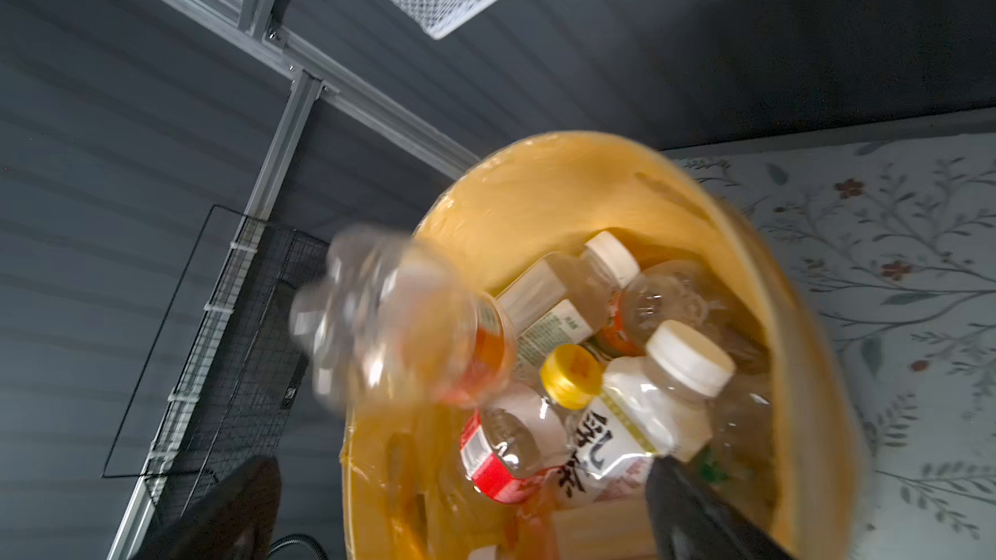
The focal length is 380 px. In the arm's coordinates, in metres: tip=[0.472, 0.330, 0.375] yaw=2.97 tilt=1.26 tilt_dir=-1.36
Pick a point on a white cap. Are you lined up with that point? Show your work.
White cap: at (680, 349)
Spot straight below the gripper: (814, 519)
Gap right in the picture ~ 0.018 m (measured in the arm's xy plane; from this camera angle, the point appears left of the landing spot)
Gap up in the picture ~ 0.063 m
Picture right, in the arm's axes = (cos(yaw), sin(yaw)) = (cos(2.97), sin(2.97)) = (-0.985, 0.171)
Picture up, in the arm's axes = (-sin(yaw), cos(yaw)) = (-0.171, -0.985)
Move = gap right * picture right + gap up * picture up = 0.018 * (-0.985, 0.171) + 0.063 * (-0.171, -0.985) = (-0.029, -0.059) m
Goal = tip + move = (0.472, 0.330) + (-0.029, -0.059) = (0.443, 0.271) m
Distance to move = sqrt((-0.029)**2 + (-0.059)**2) = 0.066 m
Lined up (within 0.02 m)? 0.066 >= 0.02, so no
